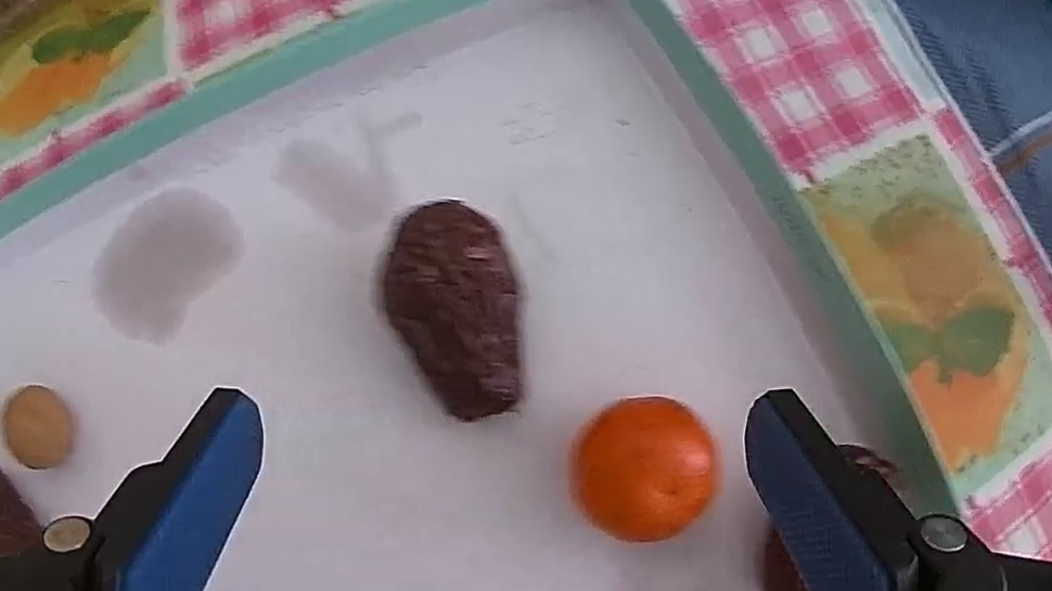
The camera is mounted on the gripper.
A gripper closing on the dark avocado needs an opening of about 3.2cm.
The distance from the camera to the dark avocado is 15.6cm.
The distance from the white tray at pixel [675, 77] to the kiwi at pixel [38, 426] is 22.4cm.
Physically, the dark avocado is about 5.5cm in length.
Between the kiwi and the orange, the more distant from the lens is the kiwi.
